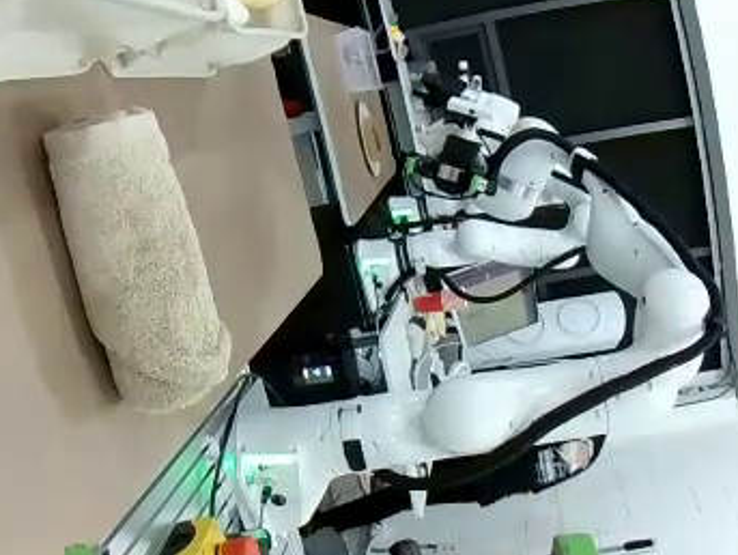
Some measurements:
Query: How far is the point at (708, 177) from where the picture was taken?
A: 1.99 m
B: 8.14 m
C: 4.02 m
Result: C
Query: Need to know the nearer one: the point at (599, 33) or the point at (226, 439).
A: the point at (599, 33)
B: the point at (226, 439)
Result: B
Query: Say the depth of the point at (369, 145).
A: 2.58 m
B: 1.19 m
Result: A
